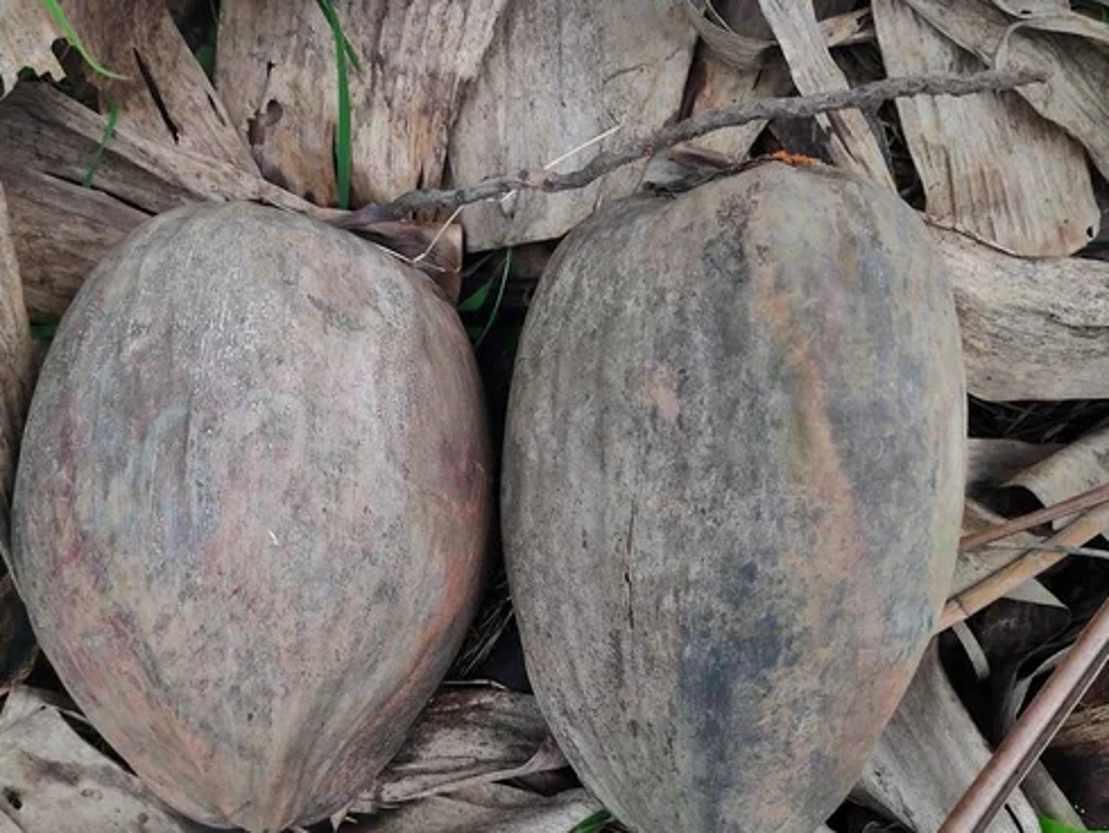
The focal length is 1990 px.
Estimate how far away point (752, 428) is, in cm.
62.9
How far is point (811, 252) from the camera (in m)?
0.638
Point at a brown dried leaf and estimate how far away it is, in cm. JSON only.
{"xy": [935, 788], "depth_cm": 76.0}
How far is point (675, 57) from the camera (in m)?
0.761
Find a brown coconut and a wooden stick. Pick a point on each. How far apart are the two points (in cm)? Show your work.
Brown coconut: pixel (734, 496), depth ≈ 63.0 cm
Wooden stick: pixel (691, 132), depth ≈ 68.3 cm
Offset across the image ≈ 12.6 cm
Depth offset = 68.3 - 63.0 = 5.3 cm
Straight-line distance = sqrt(offset across the image^2 + depth offset^2) = sqrt(12.6^2 + 5.3^2) = 13.7 cm
